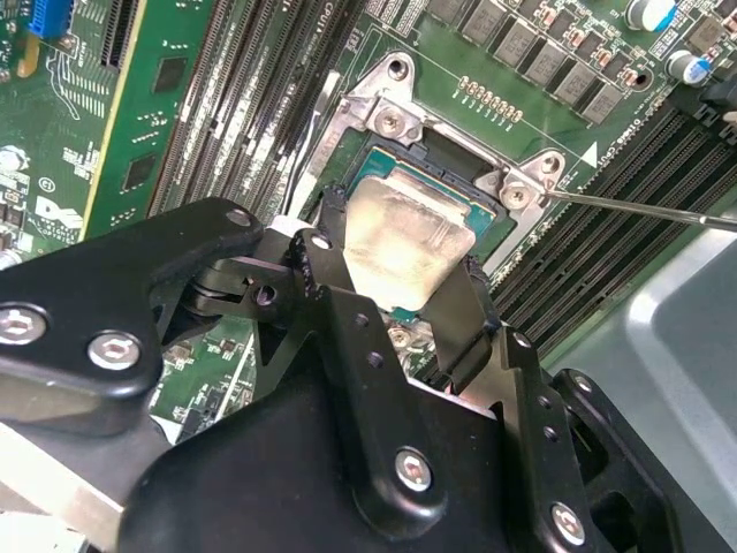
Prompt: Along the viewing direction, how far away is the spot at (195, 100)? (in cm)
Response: Looks like 13.1 centimeters.

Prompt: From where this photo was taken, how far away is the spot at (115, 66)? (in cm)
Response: 11.9 centimeters from the camera.

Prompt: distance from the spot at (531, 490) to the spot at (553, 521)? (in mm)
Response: 5 millimeters or so.

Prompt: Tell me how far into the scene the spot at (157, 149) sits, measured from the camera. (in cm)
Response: About 13.0 centimeters from the camera.

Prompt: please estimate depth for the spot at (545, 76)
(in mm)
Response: The spot at (545, 76) sits about 124 millimeters away.

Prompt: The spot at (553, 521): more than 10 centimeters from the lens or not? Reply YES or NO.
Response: NO

